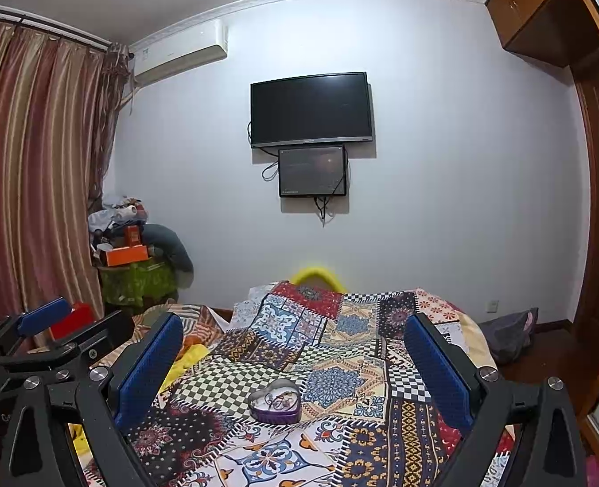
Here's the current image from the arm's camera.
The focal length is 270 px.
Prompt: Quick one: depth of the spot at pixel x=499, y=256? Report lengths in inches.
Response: It's about 55.0 in away.

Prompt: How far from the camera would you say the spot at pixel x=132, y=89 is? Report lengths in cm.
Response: The spot at pixel x=132, y=89 sits about 176.9 cm away.

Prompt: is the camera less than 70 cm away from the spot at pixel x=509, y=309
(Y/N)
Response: N.

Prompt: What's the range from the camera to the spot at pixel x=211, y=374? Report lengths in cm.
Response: Estimated at 53.2 cm.

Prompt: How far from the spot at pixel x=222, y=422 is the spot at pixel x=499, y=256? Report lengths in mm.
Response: The distance is about 1745 mm.

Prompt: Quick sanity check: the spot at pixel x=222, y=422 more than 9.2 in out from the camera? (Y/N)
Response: Y.

